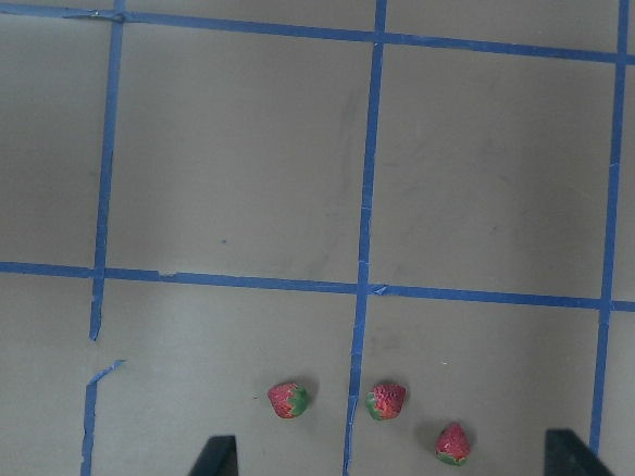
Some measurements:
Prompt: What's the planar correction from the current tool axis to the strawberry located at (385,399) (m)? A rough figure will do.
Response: right: 0.02, then down: 0.09

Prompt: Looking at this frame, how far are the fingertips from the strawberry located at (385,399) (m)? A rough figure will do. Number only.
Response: 0.30

